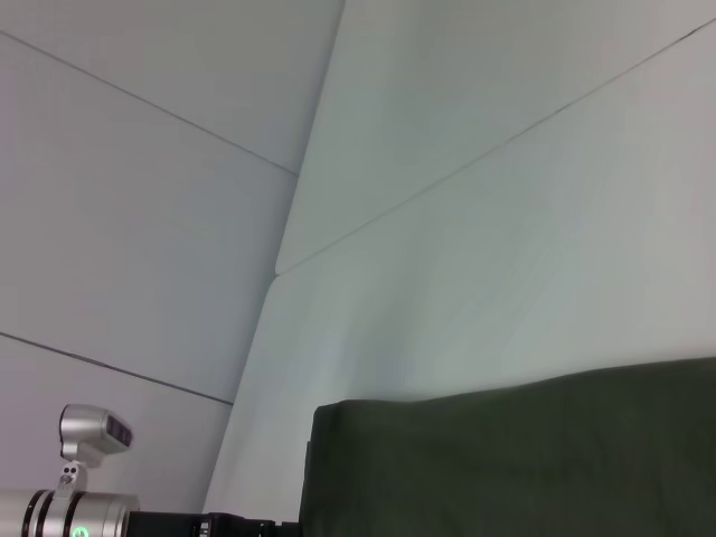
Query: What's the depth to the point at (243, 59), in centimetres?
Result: around 117.4 cm
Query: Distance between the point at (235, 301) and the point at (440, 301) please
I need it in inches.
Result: around 21.2 in
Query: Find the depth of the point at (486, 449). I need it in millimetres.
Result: around 459 mm
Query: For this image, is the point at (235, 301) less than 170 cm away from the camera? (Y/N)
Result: Y
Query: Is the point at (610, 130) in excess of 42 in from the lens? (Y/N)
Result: N
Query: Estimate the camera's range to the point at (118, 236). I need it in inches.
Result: around 39.8 in
